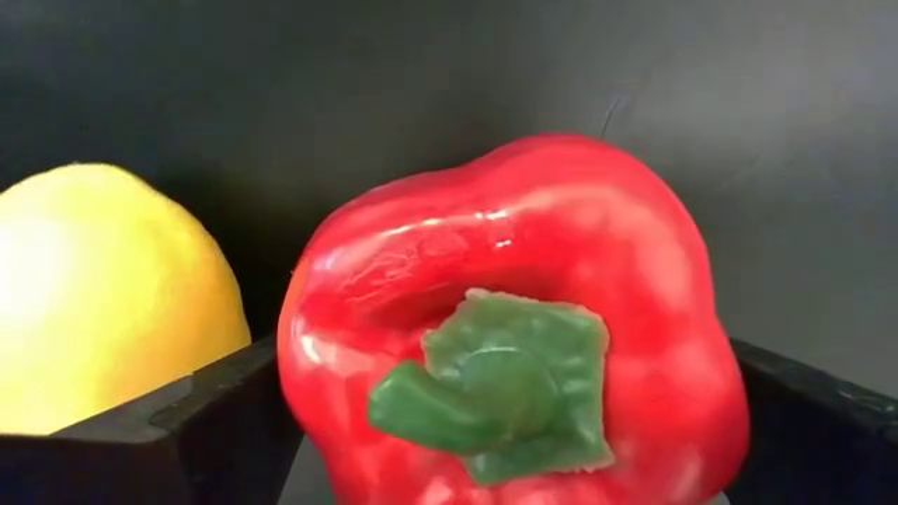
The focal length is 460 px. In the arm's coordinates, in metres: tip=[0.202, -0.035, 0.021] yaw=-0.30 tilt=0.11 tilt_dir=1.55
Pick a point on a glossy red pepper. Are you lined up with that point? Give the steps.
Glossy red pepper: pixel (512, 330)
Going straight down, the gripper lands at: (494, 337)
Offset right in the picture ≈ -0.001 m
Offset up in the picture ≈ 0.019 m
Picture right, in the arm's axes = (cos(yaw), sin(yaw)) = (cos(-0.30), sin(-0.30)) = (0.955, -0.296)
Picture up, in the arm's axes = (-sin(yaw), cos(yaw)) = (0.296, 0.955)
Move = offset right × picture right + offset up × picture up = -0.001 × (0.955, -0.296) + 0.019 × (0.296, 0.955) = (0.005, 0.018) m
Goal = tip + move = (0.202, -0.035) + (0.005, 0.018) = (0.207, -0.017) m
Distance to move = √(0.005² + 0.018²) = 0.019 m
Lined up (within 0.02 m)? 0.019 < 0.02, so yes
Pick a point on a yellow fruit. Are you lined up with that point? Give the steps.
Yellow fruit: pixel (97, 286)
Going straight down, the gripper lands at: (494, 337)
Offset right in the picture ≈ -0.080 m
Offset up in the picture ≈ 0.018 m
Picture right, in the arm's axes = (cos(yaw), sin(yaw)) = (cos(-0.30), sin(-0.30)) = (0.955, -0.296)
Picture up, in the arm's axes = (-sin(yaw), cos(yaw)) = (0.296, 0.955)
Move = offset right × picture right + offset up × picture up = -0.080 × (0.955, -0.296) + 0.018 × (0.296, 0.955) = (-0.071, 0.041) m
Goal = tip + move = (0.202, -0.035) + (-0.071, 0.041) = (0.131, 0.006) m
Distance to move = √((-0.071)² + 0.041²) = 0.082 m
Lined up (within 0.02 m)? 0.082 ≥ 0.02, so no
